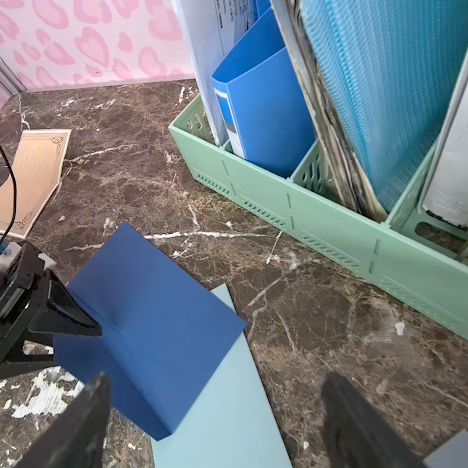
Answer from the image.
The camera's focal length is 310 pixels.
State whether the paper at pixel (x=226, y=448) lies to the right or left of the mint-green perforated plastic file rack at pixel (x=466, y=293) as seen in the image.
left

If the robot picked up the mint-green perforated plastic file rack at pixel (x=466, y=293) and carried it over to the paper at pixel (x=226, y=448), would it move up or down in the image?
down

